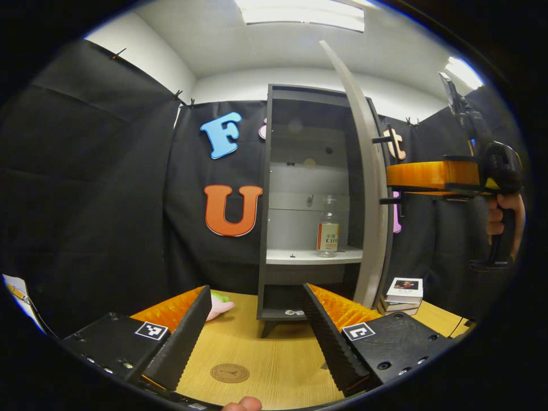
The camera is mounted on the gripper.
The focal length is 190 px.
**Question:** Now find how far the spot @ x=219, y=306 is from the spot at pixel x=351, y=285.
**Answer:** 19.4 inches

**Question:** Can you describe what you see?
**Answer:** I see an open dark cabinet with a clear bottle on its shelf, standing on a wooden surface, with black cloth and colourful letters behind it, my gripper's orange and black fingers in front, and a hand holding another gripper on the right.

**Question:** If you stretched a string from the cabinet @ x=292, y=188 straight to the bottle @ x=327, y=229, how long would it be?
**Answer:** 11.6 inches

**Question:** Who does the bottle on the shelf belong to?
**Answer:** I can't tell who owns the bottle just from looking at it.

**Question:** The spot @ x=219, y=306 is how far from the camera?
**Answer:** 20.2 inches

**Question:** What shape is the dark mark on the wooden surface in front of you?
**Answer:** The dark mark on the wooden surface is round.

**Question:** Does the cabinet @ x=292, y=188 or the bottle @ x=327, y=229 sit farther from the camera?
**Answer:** The cabinet

